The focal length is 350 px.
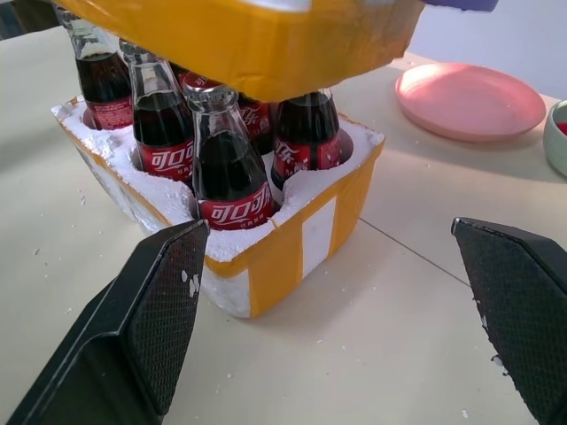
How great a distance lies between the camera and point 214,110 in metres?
0.183

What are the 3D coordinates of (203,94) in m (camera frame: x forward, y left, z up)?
(0.175, 0.039, 0.060)

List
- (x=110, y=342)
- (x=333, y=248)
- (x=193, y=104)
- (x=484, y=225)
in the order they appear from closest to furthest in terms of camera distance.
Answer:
1. (x=110, y=342)
2. (x=484, y=225)
3. (x=193, y=104)
4. (x=333, y=248)

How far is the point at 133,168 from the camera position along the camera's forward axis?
257mm

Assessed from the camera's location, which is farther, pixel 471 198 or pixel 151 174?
pixel 471 198

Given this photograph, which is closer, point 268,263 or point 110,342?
point 110,342

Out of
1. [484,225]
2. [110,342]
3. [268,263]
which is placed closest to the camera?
[110,342]

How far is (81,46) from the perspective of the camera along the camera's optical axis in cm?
26.7

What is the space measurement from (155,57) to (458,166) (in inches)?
13.62

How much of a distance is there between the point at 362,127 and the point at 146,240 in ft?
0.756

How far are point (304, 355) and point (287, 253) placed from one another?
0.081 meters

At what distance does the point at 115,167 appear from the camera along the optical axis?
0.256 meters

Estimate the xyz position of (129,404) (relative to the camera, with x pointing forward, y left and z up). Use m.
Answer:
(0.062, 0.027, -0.035)

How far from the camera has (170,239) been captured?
0.081 m

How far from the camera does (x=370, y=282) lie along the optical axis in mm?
299

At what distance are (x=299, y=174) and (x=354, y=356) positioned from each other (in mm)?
141

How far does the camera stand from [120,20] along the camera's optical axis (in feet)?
0.509

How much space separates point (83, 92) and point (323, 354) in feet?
0.938

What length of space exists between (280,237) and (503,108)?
426mm

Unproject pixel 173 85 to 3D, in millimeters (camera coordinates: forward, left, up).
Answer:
(238, 73, 87)

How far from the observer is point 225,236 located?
0.690 feet

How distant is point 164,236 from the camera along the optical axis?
0.083 meters

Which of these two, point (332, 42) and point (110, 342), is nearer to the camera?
point (110, 342)
